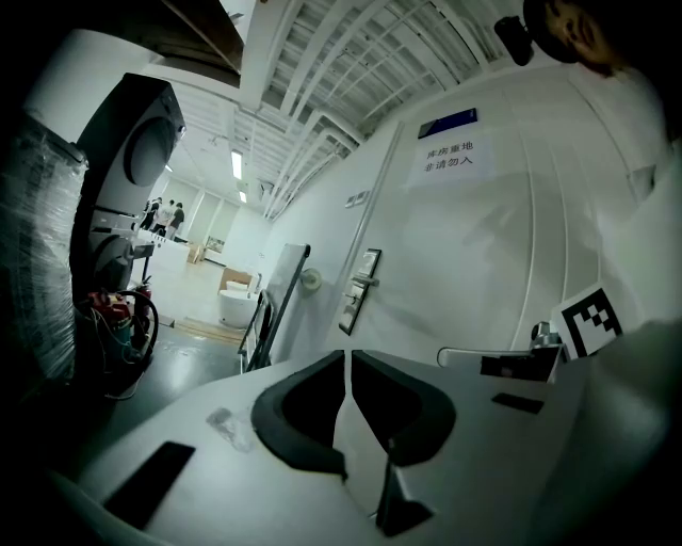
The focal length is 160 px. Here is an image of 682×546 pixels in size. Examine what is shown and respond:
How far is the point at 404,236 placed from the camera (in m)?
0.51

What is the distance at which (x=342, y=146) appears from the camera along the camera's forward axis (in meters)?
1.45

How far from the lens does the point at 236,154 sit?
1944 millimetres

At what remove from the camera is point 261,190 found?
3686 mm

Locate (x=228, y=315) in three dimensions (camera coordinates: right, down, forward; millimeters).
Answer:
(-1635, 619, 1972)

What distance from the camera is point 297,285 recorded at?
123.6cm

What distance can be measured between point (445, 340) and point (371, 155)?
1.22 metres

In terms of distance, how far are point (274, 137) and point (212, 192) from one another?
4.75m

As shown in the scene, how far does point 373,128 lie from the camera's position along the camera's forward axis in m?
1.17

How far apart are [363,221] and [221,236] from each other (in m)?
6.15

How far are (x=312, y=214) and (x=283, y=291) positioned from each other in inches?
41.15

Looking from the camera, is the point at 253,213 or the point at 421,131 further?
the point at 253,213

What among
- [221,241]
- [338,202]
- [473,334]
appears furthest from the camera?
[221,241]

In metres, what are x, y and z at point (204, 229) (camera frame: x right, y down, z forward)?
(-5.006, -1.508, 4.633)

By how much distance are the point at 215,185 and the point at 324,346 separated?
238.00 inches

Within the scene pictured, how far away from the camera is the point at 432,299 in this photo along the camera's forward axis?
1.241 feet

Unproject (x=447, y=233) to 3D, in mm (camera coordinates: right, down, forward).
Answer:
(287, -107, 396)

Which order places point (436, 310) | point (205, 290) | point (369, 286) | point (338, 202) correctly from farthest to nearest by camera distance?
point (205, 290)
point (338, 202)
point (369, 286)
point (436, 310)

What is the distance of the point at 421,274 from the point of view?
42.4 cm

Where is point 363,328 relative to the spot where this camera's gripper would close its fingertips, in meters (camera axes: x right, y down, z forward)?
(0.060, 0.139, 0.411)

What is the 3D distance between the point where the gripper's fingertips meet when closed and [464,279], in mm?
355

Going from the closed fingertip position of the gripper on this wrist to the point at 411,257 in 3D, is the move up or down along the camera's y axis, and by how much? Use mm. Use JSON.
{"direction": "up", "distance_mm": 96}

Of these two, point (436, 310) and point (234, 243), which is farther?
point (234, 243)

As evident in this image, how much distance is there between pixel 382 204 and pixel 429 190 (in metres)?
0.22

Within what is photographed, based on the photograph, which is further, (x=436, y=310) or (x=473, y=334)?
(x=436, y=310)

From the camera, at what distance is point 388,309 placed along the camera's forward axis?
47.3 cm

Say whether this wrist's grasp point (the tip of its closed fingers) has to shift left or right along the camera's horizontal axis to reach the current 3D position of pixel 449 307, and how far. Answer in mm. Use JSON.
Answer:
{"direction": "right", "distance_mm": 242}
